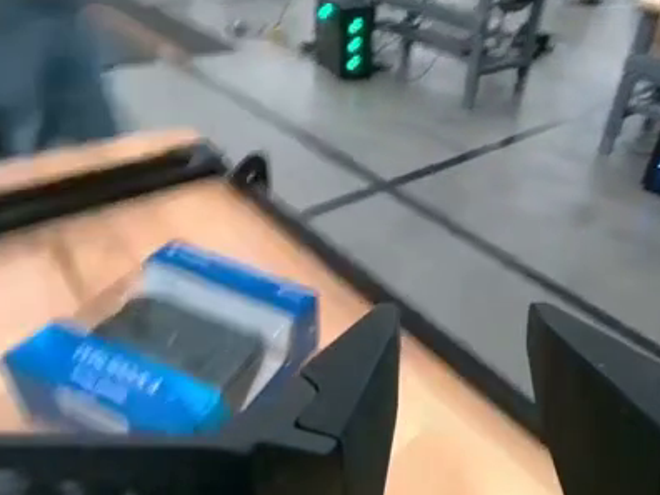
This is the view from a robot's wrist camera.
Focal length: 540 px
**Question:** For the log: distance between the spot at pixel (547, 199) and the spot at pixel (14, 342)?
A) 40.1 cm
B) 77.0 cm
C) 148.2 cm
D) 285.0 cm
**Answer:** D

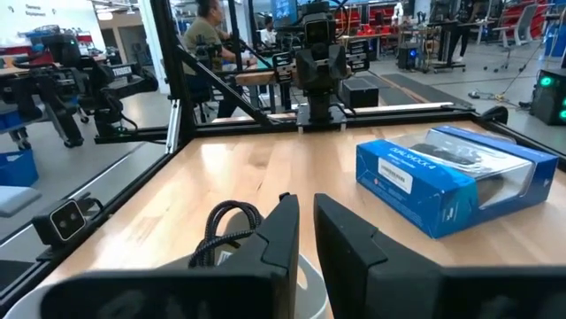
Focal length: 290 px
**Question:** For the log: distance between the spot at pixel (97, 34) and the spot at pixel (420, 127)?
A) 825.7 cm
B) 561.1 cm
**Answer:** B

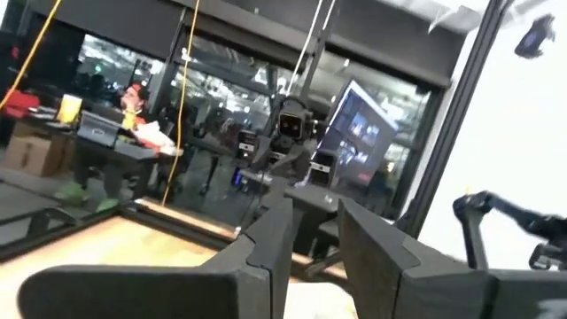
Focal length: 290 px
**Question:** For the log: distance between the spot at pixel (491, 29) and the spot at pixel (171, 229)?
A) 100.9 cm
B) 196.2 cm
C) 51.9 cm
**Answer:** A

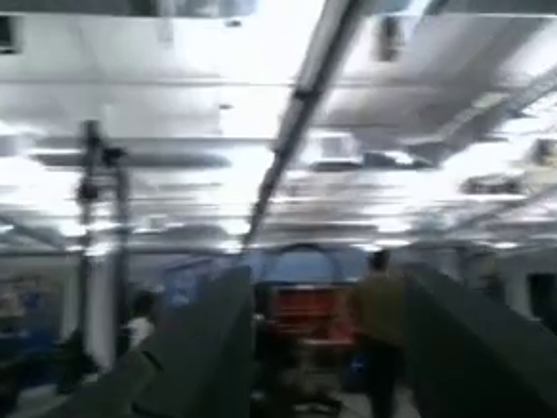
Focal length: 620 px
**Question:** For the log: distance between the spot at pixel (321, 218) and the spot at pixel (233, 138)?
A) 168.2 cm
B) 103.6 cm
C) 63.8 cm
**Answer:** B

